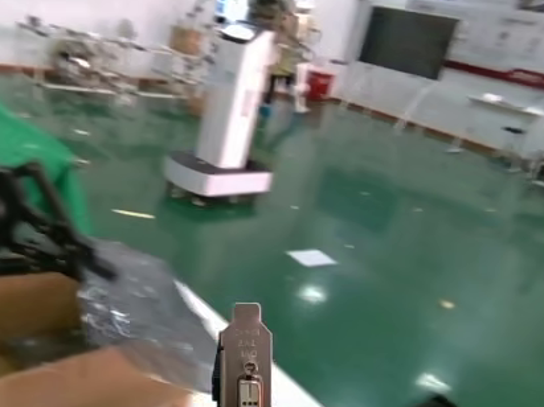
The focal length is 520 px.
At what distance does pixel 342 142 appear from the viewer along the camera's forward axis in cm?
628.2

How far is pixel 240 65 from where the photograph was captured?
3.19m

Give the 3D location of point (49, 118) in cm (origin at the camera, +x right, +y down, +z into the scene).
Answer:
(-199.0, -76.8, 451.3)

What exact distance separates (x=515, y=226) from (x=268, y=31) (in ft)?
9.22

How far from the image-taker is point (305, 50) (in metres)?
3.39

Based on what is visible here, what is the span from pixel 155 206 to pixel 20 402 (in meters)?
2.79

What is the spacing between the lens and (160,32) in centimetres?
619.0

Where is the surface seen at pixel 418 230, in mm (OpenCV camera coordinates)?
(1084, 208, 3991)

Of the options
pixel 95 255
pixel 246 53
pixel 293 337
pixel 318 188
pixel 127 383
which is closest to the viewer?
pixel 95 255

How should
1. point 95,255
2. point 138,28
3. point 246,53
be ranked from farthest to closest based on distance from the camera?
point 138,28
point 246,53
point 95,255

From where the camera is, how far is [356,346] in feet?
7.53

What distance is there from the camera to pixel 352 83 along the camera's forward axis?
789.8 centimetres

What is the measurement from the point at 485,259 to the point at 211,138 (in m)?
2.07

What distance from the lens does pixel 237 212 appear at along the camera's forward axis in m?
3.49

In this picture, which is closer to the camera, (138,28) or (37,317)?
(37,317)

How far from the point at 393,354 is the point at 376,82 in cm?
602.6

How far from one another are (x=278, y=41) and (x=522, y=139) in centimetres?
443.6

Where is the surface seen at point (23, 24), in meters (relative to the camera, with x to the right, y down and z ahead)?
(-2.529, -1.830, 5.135)

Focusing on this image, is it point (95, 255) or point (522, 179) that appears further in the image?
point (522, 179)

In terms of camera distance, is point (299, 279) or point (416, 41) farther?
point (416, 41)

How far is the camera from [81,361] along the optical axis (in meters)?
0.53

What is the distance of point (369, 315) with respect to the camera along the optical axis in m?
2.60

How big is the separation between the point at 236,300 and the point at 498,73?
5.76m
